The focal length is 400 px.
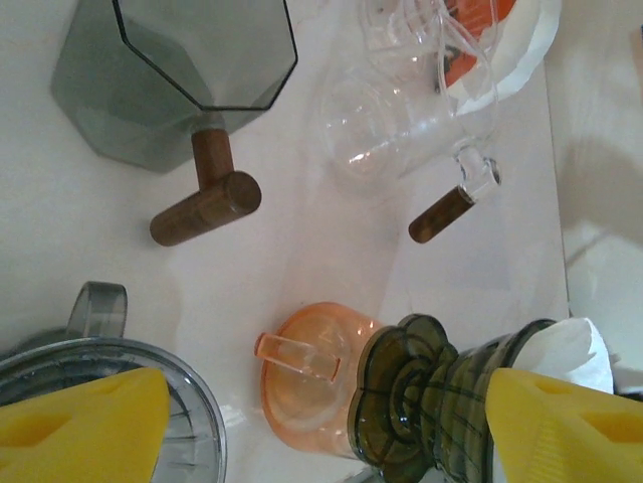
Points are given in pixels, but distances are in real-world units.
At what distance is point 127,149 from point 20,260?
7.3cm

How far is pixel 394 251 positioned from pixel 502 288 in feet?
0.734

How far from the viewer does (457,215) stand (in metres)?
0.312

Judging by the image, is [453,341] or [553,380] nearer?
[553,380]

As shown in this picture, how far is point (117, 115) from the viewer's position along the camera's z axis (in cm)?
17.5

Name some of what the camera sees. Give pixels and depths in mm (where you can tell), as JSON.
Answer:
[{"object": "clear glass dripper", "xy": [402, 121]}, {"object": "wooden handle", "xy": [212, 204], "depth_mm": 167}, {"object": "orange cup", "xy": [306, 377]}, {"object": "filter", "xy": [569, 347], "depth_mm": 166}, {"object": "grey pitcher", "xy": [189, 415], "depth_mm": 162}]

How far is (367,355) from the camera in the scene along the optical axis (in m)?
0.210

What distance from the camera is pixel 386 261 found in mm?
363

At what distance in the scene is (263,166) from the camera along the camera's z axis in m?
0.283

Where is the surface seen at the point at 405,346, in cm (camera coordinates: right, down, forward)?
(4.8, 6.0, 22.6)

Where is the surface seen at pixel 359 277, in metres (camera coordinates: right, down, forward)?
(0.032, 0.031, 0.338)

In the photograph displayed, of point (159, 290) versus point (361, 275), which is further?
point (361, 275)

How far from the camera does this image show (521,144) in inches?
22.98

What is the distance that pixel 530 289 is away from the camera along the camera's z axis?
570 mm

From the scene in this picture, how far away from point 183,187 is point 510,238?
45.3 cm

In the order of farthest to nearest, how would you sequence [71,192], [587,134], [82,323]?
[587,134], [71,192], [82,323]

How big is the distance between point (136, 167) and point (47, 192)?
4.6 cm

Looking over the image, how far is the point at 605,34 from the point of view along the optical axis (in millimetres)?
641
